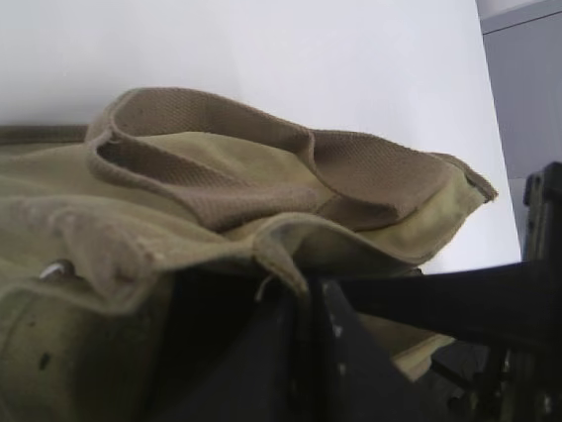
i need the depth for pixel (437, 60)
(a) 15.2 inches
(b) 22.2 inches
b
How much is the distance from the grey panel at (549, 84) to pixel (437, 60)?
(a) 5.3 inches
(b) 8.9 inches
b
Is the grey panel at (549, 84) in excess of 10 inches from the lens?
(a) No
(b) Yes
b
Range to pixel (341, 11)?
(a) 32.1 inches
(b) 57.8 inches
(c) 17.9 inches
c
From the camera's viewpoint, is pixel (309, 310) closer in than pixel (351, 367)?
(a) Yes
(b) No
b
